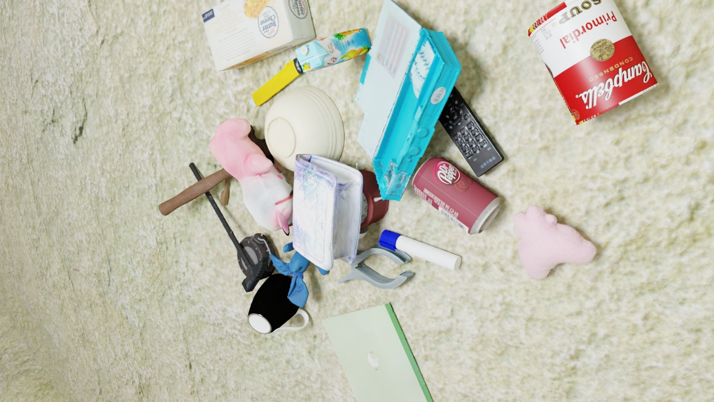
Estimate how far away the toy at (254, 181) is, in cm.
87.7
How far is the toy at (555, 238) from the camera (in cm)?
64.7
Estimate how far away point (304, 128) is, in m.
0.82
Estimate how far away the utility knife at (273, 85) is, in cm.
89.8
